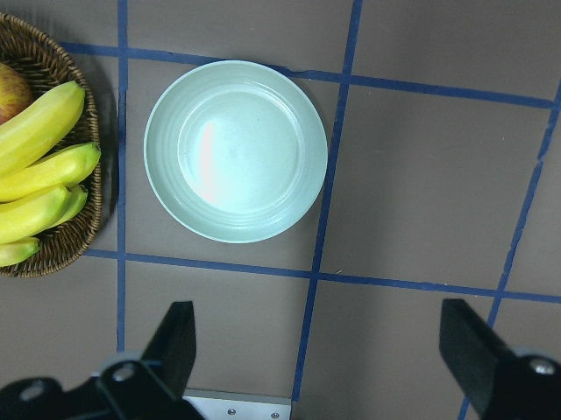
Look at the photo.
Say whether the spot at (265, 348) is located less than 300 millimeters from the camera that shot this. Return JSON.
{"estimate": false}
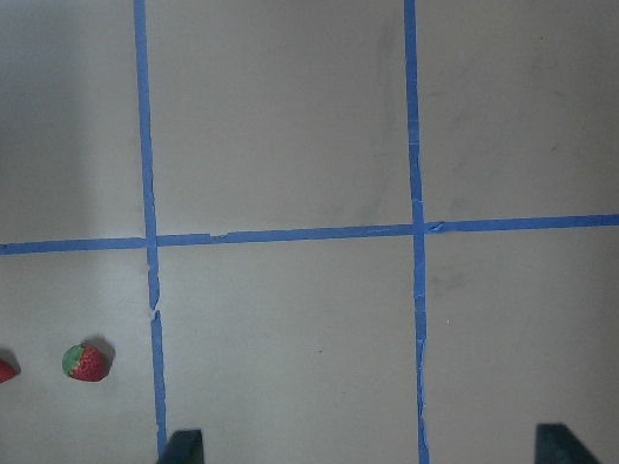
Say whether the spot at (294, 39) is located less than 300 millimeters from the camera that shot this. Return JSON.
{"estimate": false}
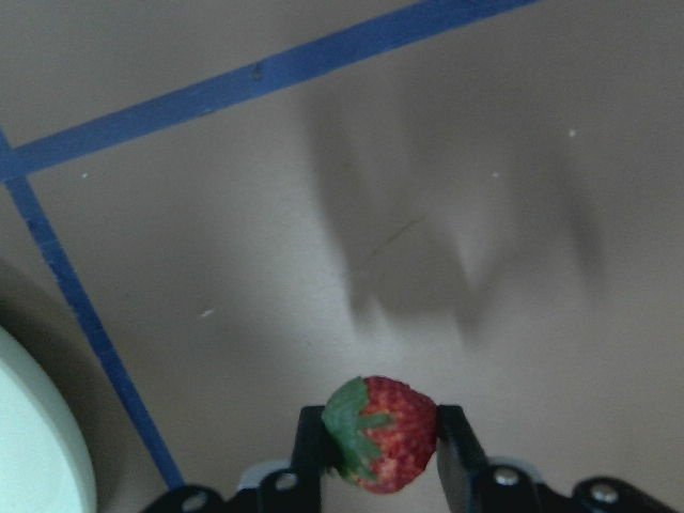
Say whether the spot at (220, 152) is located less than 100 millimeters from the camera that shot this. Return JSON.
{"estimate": false}
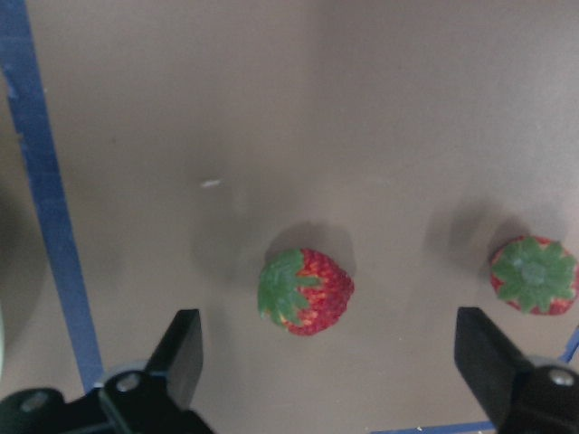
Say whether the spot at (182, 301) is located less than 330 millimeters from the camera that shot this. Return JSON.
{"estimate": true}
